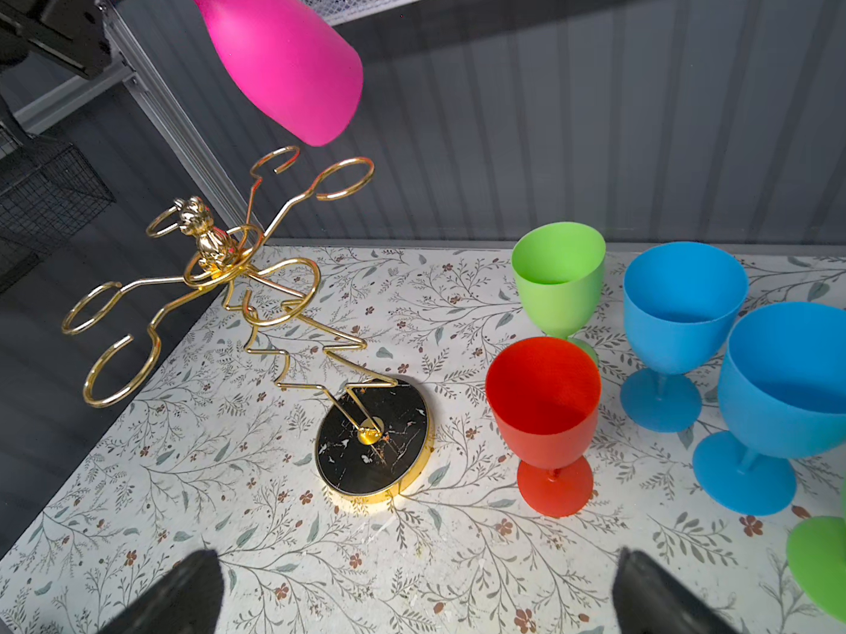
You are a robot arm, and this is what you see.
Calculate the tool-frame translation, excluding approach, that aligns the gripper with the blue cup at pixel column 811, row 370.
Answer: Aligning the claw with the blue cup at pixel column 811, row 370 in the end effector's frame takes 287 mm to the right and 61 mm down.
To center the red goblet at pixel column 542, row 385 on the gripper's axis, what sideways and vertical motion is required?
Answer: Aligning the claw with the red goblet at pixel column 542, row 385 in gripper coordinates takes 111 mm to the right and 102 mm down.
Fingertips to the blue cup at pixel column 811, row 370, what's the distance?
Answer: It measures 348 mm.
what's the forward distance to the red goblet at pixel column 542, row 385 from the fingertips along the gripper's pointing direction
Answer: Looks like 235 mm.
